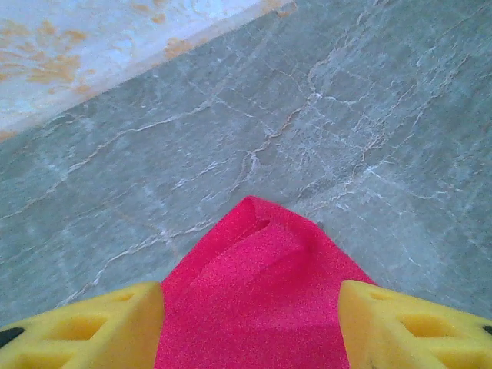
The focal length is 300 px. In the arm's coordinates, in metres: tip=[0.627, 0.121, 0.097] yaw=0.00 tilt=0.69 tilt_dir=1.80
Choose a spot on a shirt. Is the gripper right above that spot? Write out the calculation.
Shirt: pixel (257, 262)
Going straight down, the gripper lands at: (271, 278)
Offset right in the picture ≈ -0.006 m
Offset up in the picture ≈ 0.008 m
Picture right, in the arm's axes = (cos(yaw), sin(yaw)) = (cos(0.00), sin(0.00)) = (1.000, 0.000)
Picture up, in the arm's axes = (-sin(yaw), cos(yaw)) = (0.000, 1.000)
Move = offset right * picture right + offset up * picture up = -0.006 * (1.000, 0.000) + 0.008 * (0.000, 1.000) = (-0.006, 0.008) m
Goal = tip + move = (0.627, 0.121) + (-0.006, 0.008) = (0.621, 0.129) m
Distance to move = sqrt((-0.006)^2 + 0.008^2) = 0.010 m
Lined up (within 0.02 m)? 0.010 < 0.02, so yes
